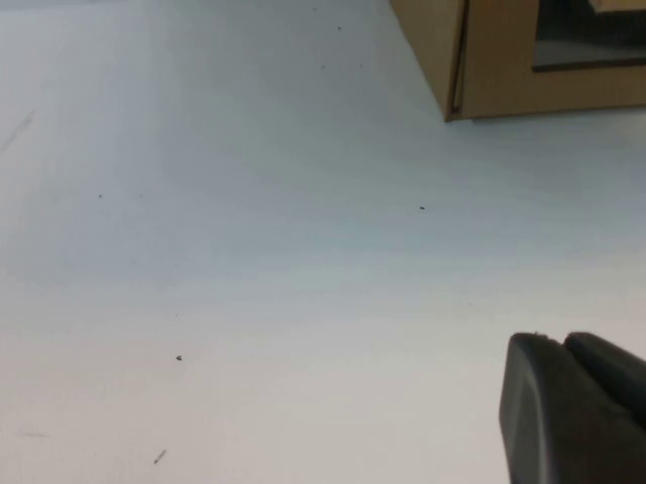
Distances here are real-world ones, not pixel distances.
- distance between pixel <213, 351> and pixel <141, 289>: 2.3 inches
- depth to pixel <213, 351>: 11.1 inches
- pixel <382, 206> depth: 14.0 inches
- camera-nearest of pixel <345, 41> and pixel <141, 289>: pixel <141, 289>
